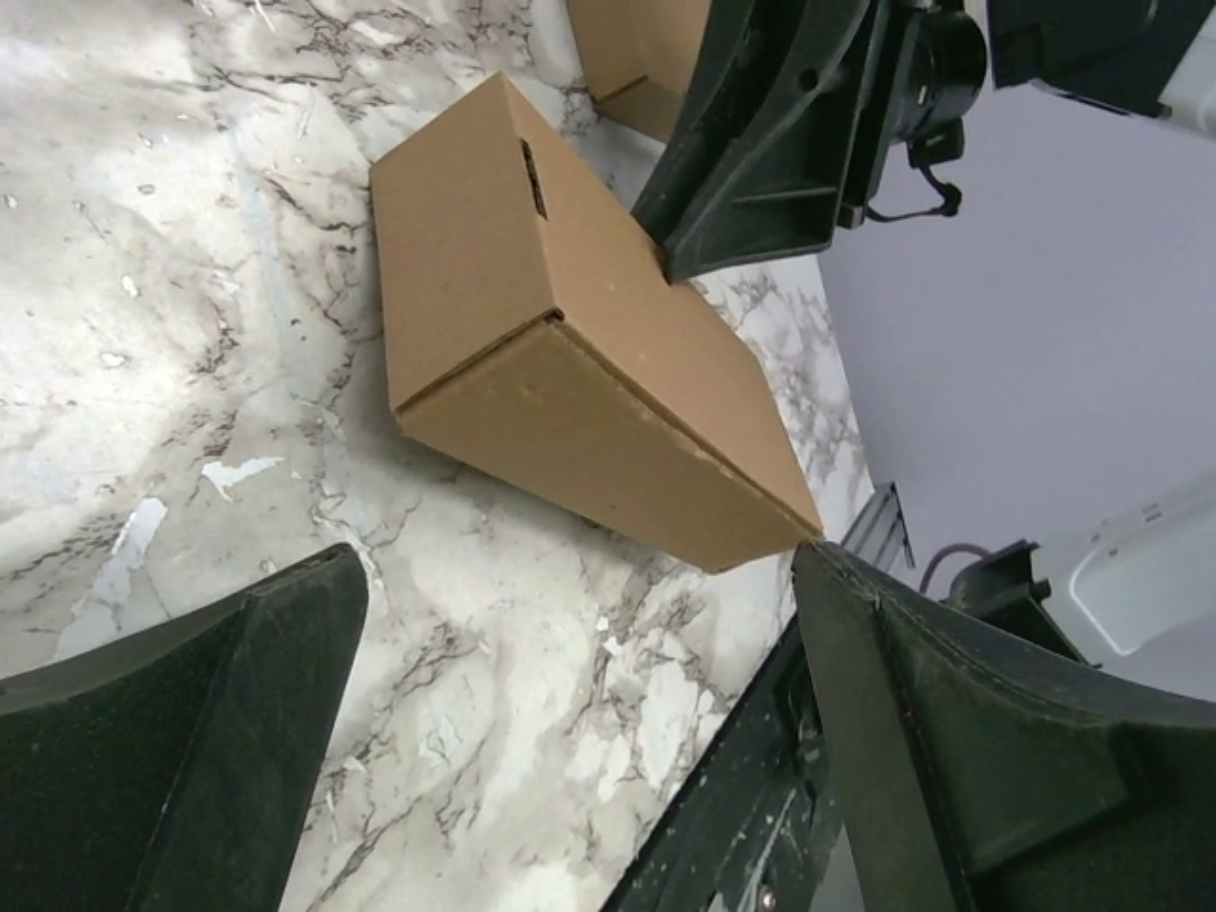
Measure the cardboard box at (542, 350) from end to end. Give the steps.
Physical size ≈ 18.7 cm
Opposite edges: (377, 163), (731, 565)
Apparent size = sqrt((731 - 377)^2 + (565 - 163)^2) = 536 px
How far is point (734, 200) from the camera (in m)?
0.264
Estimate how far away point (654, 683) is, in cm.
30.9
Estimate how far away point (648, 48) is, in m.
0.343
